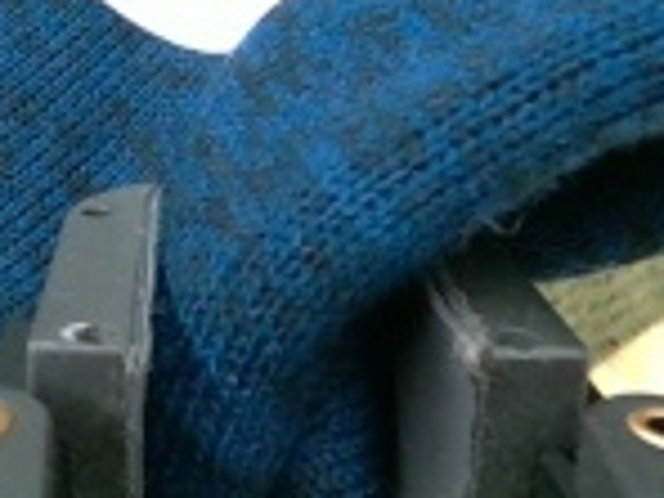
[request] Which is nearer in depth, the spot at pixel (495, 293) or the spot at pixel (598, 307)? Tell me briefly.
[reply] The spot at pixel (495, 293) is closest.
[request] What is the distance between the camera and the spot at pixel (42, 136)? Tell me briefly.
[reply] 10.9 centimetres from the camera.
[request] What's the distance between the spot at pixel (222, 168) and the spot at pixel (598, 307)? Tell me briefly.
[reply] approx 24.8 centimetres
